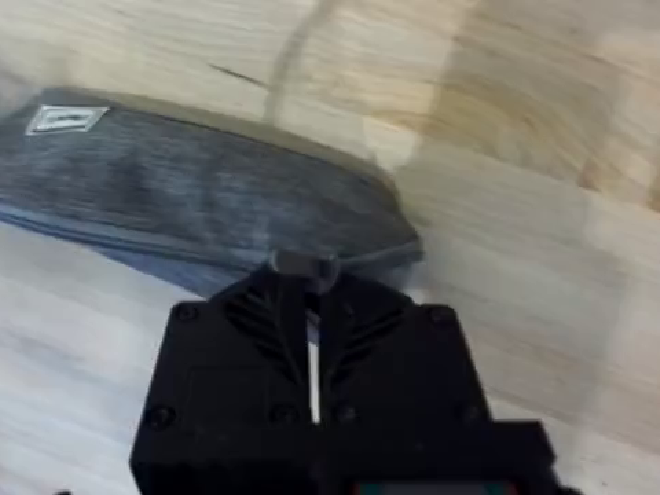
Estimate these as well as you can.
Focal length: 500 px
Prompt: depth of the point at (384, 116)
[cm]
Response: Its depth is about 25.8 cm.

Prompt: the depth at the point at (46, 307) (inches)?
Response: It's roughly 13.7 in from the lens.

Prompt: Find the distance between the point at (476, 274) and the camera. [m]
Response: It's 0.284 m away.

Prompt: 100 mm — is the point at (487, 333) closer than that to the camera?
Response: no

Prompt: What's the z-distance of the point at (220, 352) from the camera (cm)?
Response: 15.0 cm or so.

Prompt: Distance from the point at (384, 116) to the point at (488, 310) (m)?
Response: It comes to 0.125 m.

